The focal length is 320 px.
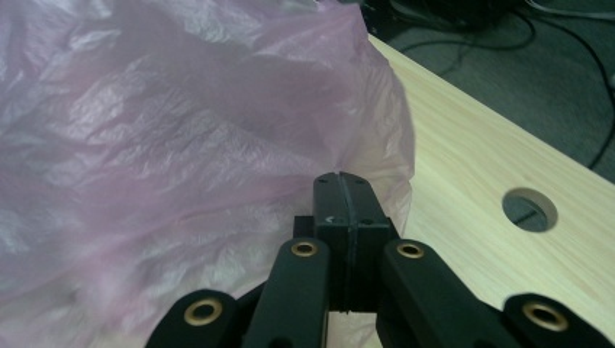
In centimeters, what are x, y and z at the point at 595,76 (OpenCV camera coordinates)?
(120.7, -41.4, 130.6)

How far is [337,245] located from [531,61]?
1730mm

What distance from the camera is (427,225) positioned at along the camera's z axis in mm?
312

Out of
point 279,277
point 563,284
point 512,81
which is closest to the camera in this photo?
point 279,277

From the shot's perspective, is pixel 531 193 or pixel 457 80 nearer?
pixel 531 193

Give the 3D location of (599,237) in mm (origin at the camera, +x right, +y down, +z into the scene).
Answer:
(272, 57, 290)

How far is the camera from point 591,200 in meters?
0.310

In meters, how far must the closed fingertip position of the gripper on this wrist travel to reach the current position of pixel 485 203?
0.270

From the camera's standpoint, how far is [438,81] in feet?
1.368

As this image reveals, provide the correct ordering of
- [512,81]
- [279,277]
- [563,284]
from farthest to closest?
[512,81]
[563,284]
[279,277]

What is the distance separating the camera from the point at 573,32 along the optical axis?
1.465 meters

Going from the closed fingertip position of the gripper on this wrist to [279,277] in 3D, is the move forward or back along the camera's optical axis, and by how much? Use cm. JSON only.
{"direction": "back", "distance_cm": 5.0}

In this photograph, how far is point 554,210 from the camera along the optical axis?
309mm

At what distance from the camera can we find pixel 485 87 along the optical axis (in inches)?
52.57

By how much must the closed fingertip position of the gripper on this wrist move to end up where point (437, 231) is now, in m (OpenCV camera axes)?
(0.120, 0.047, 0.196)

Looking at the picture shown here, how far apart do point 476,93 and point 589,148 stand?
1.438ft

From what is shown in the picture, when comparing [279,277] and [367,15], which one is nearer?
[279,277]

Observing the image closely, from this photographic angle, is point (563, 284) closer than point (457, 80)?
Yes

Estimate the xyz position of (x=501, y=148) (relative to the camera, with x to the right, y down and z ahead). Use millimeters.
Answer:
(220, -30, 352)

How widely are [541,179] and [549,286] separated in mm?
114

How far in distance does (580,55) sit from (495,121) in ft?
4.858

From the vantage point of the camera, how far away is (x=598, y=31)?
4.762ft

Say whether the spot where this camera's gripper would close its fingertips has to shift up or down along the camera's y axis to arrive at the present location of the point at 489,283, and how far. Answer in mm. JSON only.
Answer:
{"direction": "down", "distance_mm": 88}

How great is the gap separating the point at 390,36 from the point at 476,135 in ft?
4.531

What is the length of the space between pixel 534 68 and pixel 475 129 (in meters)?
1.346

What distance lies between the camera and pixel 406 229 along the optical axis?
311mm

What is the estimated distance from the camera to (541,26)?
1512 mm
